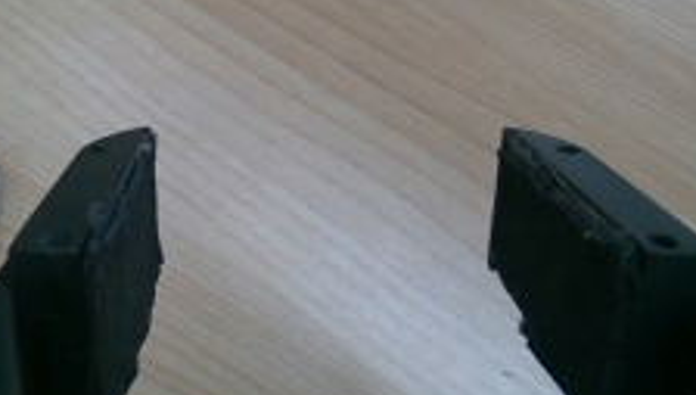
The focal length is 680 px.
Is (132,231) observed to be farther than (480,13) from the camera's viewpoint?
No

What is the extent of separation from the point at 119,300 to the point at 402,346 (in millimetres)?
117

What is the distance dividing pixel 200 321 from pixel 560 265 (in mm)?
117

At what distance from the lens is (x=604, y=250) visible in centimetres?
7.7

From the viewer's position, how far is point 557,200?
86mm

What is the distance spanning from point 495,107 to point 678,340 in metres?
0.142

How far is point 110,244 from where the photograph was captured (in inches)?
2.86

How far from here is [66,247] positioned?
68mm

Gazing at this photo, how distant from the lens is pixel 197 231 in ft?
0.619

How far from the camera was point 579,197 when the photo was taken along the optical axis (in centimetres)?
8.5

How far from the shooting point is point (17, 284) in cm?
6.7

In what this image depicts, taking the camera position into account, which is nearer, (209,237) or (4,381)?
(4,381)

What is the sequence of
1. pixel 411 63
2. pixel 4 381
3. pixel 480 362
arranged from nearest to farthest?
pixel 4 381 → pixel 480 362 → pixel 411 63

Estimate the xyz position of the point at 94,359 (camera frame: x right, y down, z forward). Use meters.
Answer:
(-0.027, 0.017, 0.070)

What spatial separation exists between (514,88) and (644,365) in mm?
148

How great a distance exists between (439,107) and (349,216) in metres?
0.045

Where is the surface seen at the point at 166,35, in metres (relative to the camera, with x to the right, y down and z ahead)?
(-0.059, -0.052, 0.211)

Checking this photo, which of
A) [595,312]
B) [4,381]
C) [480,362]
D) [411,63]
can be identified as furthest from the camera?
[411,63]

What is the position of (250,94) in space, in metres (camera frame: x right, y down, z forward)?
(-0.030, -0.032, 0.206)

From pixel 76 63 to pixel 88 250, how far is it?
0.512 feet

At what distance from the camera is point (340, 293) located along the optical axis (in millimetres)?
186

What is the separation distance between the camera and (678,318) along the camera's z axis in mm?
76

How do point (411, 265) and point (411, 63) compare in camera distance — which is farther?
point (411, 63)
